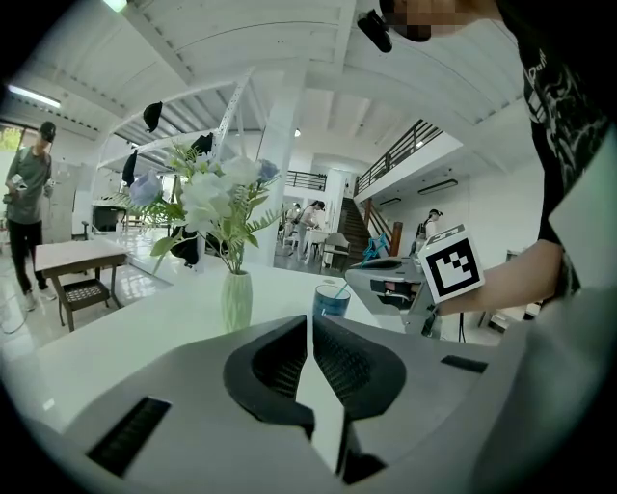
Input: Tell me the distance from the camera to the cup at x=332, y=301. Tell me briefly.
Output: Close to 282 mm.
Input: Is it the case that the spot at x=285, y=127 lies farther from the camera than the spot at x=388, y=163?
Output: no
Input: Along the viewing direction, how far away is the spot at x=284, y=149? Tell me briefly.
Output: It's roughly 1038 mm from the lens.
Input: how far away is the spot at x=230, y=315 from the cup at x=332, y=301
Tell me briefly.
Output: It comes to 191 mm.
